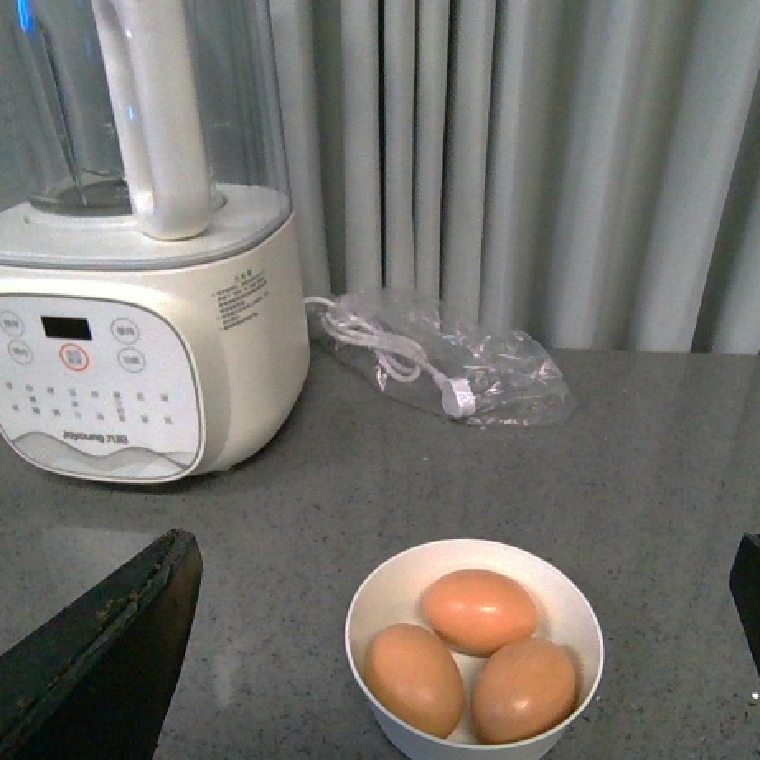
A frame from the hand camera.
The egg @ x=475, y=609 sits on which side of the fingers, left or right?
Going by the photo, right.

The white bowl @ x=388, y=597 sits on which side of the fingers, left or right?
Going by the photo, left.

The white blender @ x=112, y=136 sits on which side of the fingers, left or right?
Going by the photo, left.

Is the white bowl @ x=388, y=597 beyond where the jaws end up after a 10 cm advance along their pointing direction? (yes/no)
Yes

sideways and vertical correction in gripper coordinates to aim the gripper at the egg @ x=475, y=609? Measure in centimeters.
Go 2.8 cm to the right and 17.9 cm down.

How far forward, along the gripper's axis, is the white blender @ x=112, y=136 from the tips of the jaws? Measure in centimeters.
Approximately 35.2 cm.

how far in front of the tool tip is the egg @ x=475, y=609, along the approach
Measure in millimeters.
Approx. 153 mm.

